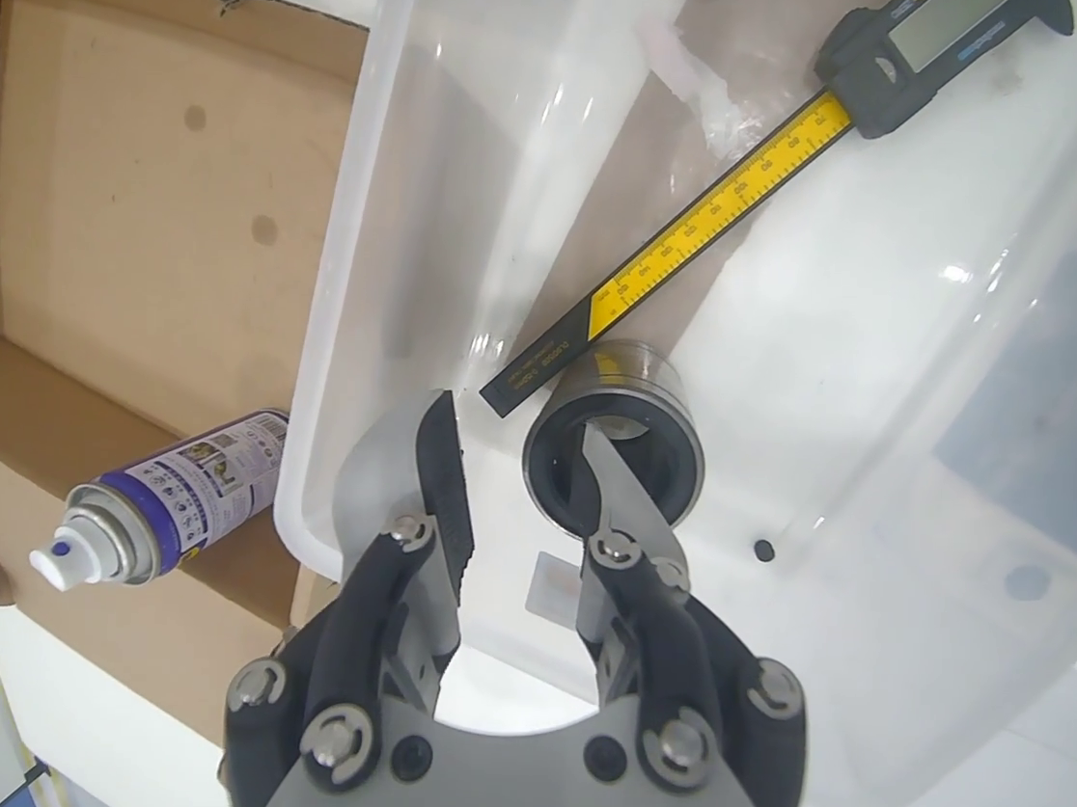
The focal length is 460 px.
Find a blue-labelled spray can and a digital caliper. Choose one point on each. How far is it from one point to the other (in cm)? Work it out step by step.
Blue-labelled spray can: at (181, 490), depth ≈ 17.0 cm
Digital caliper: at (721, 201), depth ≈ 15.4 cm
Difference in the image plane ≈ 22.0 cm
Depth difference = 17.0 - 15.4 = 1.6 cm
Straight-line distance = √(difference in the image plane² + depth difference²) = √(22.0² + 1.6²) = 22.1 cm
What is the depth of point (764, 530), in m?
0.197
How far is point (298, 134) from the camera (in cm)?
18.9
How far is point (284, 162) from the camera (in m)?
0.194
